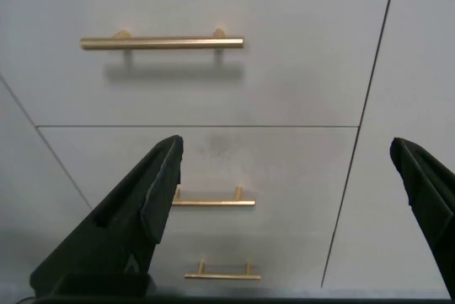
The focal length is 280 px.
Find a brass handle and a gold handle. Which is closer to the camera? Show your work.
Brass handle: at (237, 202), depth ≈ 43.4 cm
Gold handle: at (124, 42), depth ≈ 26.6 cm
Compare the depths: 26.6 < 43.4
Answer: gold handle
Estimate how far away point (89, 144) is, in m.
0.378
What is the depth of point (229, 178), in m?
0.434
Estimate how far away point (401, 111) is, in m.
0.366
